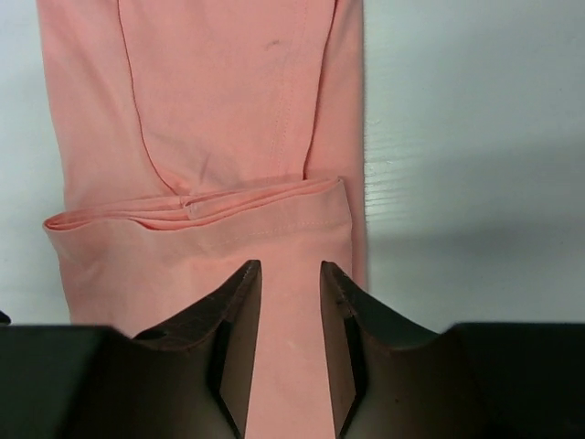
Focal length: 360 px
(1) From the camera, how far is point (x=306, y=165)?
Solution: 22.2 centimeters.
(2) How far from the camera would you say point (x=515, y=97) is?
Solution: 19.1 centimeters.
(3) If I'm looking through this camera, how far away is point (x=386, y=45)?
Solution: 20.9 centimeters.
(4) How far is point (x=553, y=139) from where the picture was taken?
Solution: 18.6 centimeters.
